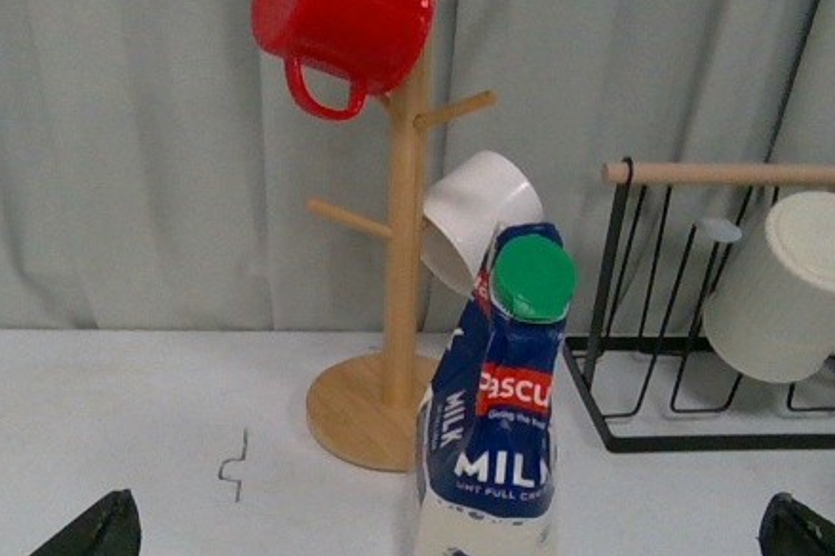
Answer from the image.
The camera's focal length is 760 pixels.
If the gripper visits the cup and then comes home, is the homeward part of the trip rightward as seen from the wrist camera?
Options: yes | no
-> no
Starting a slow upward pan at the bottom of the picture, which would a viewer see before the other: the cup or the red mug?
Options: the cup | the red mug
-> the cup
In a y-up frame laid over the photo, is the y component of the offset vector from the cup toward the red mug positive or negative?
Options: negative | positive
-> positive
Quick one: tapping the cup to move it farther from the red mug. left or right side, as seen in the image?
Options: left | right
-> left
